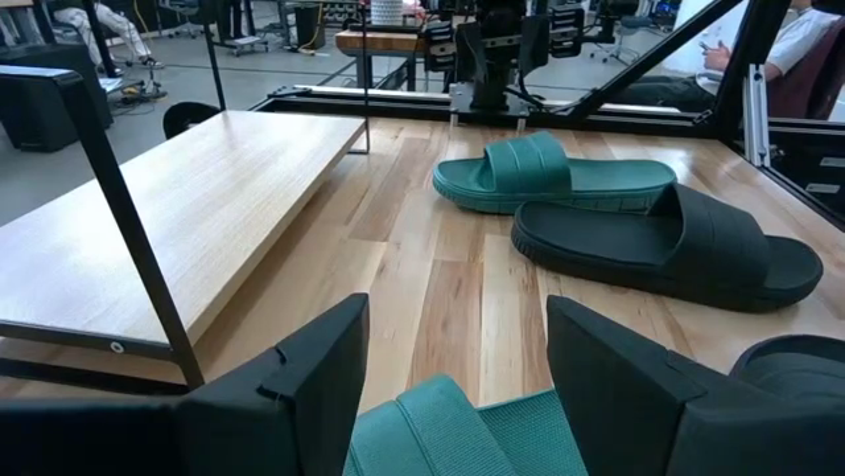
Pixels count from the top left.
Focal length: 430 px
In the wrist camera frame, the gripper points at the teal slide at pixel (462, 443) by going down.
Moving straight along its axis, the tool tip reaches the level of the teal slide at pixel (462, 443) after 0.041 metres.
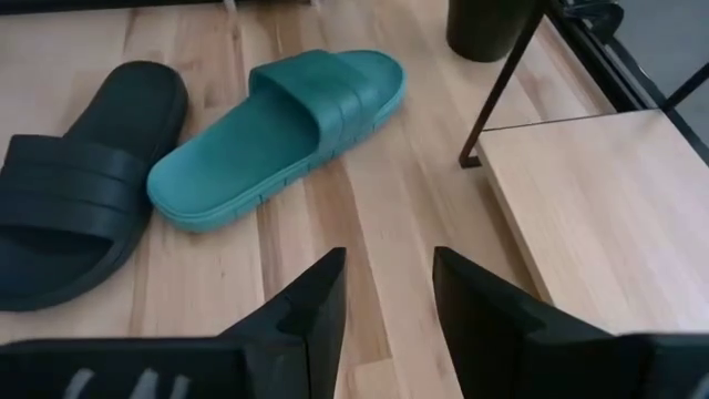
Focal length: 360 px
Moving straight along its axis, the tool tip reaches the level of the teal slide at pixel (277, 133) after 0.220 metres.
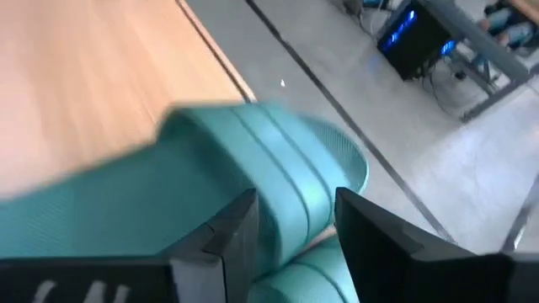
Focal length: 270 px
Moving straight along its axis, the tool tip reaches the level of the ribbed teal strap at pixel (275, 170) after 0.022 metres.
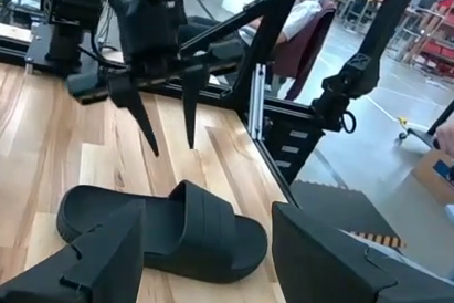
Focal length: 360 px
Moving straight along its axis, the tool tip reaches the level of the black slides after 0.255 metres.
